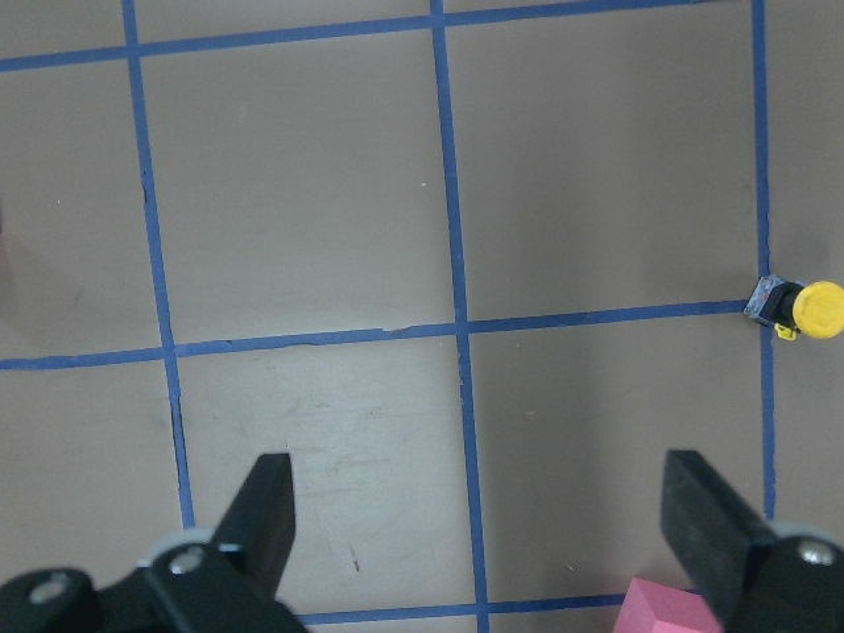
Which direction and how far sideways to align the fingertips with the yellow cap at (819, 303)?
9.5in to the right.
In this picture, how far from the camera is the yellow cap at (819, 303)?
Roughly 16.2in.
